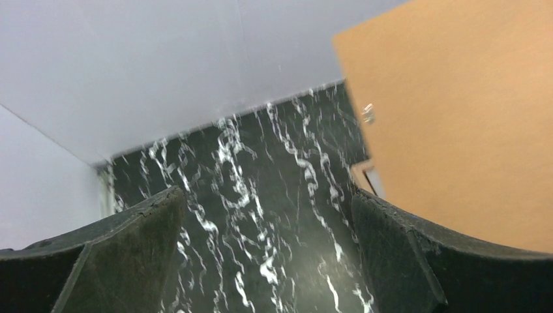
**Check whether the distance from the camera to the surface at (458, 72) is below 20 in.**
yep

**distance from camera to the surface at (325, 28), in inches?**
around 21.5 in

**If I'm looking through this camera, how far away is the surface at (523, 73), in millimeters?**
around 274 mm

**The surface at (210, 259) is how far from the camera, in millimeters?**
around 500 mm

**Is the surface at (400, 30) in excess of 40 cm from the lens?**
nope

